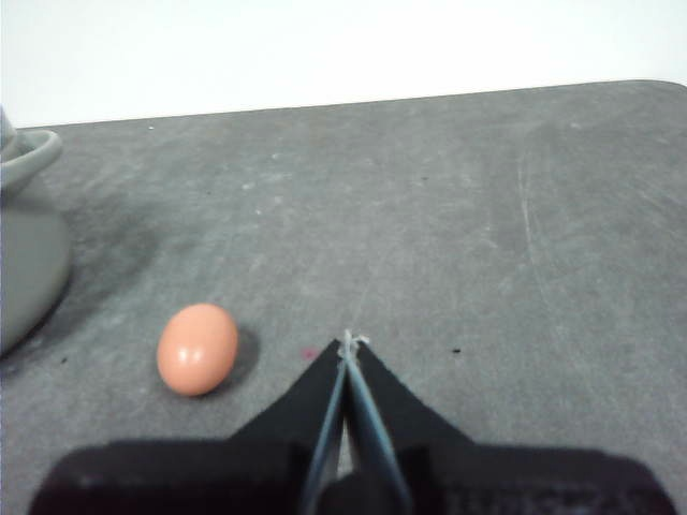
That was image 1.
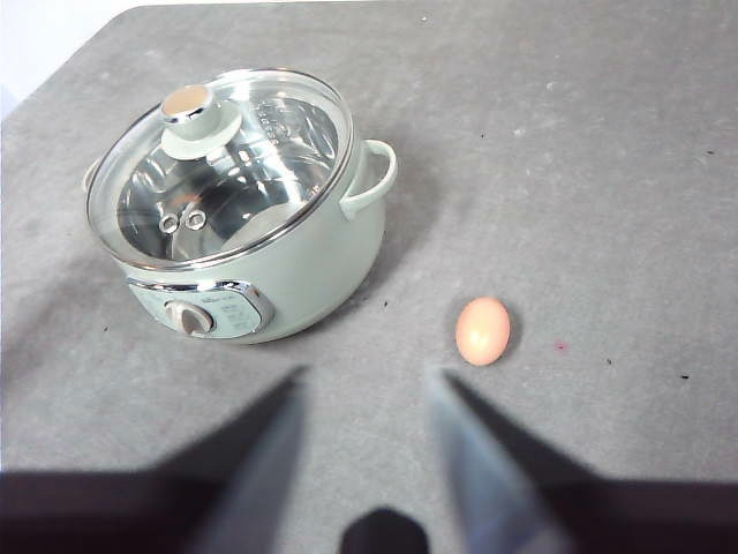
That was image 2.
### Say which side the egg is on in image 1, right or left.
left

